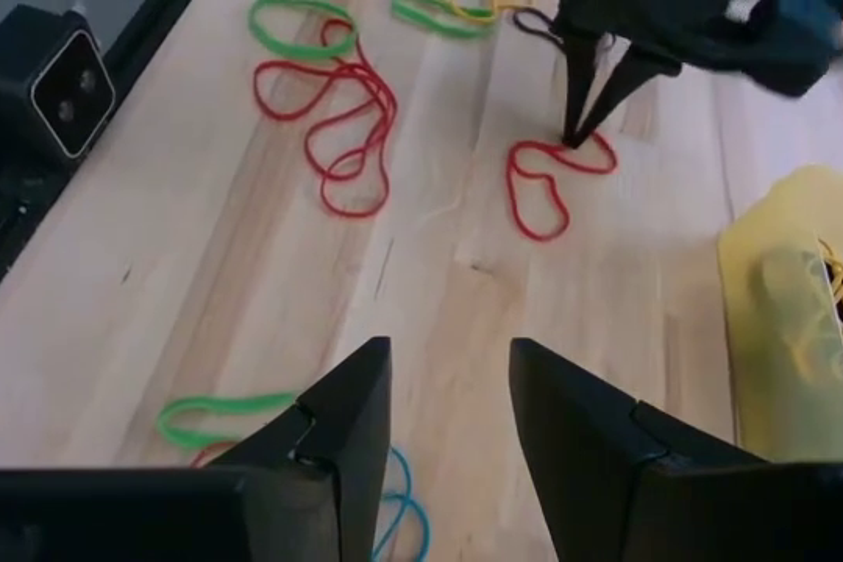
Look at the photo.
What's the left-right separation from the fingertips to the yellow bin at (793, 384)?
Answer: Looks like 18 centimeters to the right.
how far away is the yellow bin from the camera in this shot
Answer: The yellow bin sits about 25 centimeters away.
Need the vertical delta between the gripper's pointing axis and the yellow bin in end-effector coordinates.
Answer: Go 8 centimeters down.
